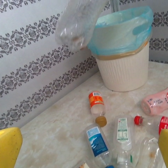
Q1. Project the fingertip-to-blue-labelled bottle at pixel (98,142) vector onto the approach axis: how long is it? Use a full sentence.
A1. The approach depth from the fingertips to the blue-labelled bottle at pixel (98,142) is about 21.2 centimeters.

Q2. Tell me the sideways offset of the pink bottle at pixel (166,100) relative to the end effector. Use a full sentence.
A2. The sideways correction needed to align the end effector with the pink bottle at pixel (166,100) is 25.8 centimeters right.

Q3. How far apart are the jaw tips and the orange-labelled bottle at pixel (95,101)? Use a full sentence.
A3. The separation between the fingertips and the orange-labelled bottle at pixel (95,101) measures 44.5 centimeters.

Q4. How far forward must the end effector still travel before its fingertips draw level with the pink bottle at pixel (166,100)? Use a full sentence.
A4. Counting only the direction the gripper points, the pink bottle at pixel (166,100) is ahead of the jaw tips by 32.2 centimeters.

